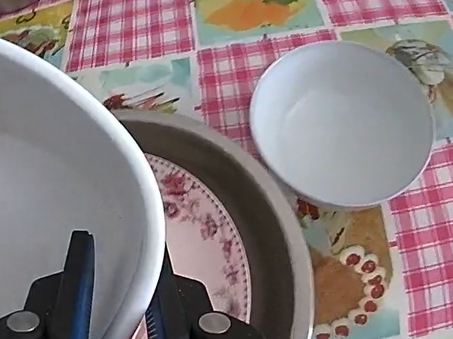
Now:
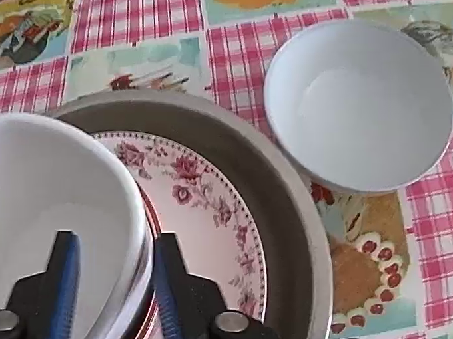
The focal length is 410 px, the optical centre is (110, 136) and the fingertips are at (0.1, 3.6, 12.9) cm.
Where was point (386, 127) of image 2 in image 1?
[370, 145]
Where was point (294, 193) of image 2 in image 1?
[277, 209]
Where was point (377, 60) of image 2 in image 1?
[362, 79]
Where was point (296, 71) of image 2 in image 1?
[282, 91]
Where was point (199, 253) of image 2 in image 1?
[186, 264]
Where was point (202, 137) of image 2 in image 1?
[190, 155]
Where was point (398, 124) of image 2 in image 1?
[382, 141]
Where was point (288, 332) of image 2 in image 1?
[271, 337]
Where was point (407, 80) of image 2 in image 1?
[391, 99]
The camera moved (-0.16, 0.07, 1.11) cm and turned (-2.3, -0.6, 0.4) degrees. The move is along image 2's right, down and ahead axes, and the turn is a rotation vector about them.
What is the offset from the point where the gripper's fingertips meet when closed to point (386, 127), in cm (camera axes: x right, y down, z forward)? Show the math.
Same point in image 1: (370, 145)
Lens distortion: too large to triangulate
Depth ≈ 20.4 cm
Right of the camera ≈ 16.4 cm
Down from the camera ≈ -0.5 cm
From the fingertips = (right, down, depth) - fingertips = (16.4, -0.5, 20.4) - (0.1, 3.6, 12.9) = (16.3, -4.1, 7.5) cm
If I closed now, would that point be between the fingertips? no
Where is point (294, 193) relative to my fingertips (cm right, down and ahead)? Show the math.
Same point in image 1: (277, 209)
Lens distortion: too large to triangulate
Depth ≈ 17.4 cm
Right of the camera ≈ 8.4 cm
Down from the camera ≈ 2.6 cm
From the fingertips = (right, down, depth) - fingertips = (8.4, 2.6, 17.4) - (0.1, 3.6, 12.9) = (8.3, -1.0, 4.5) cm
If I closed now, would that point be between the fingertips? no
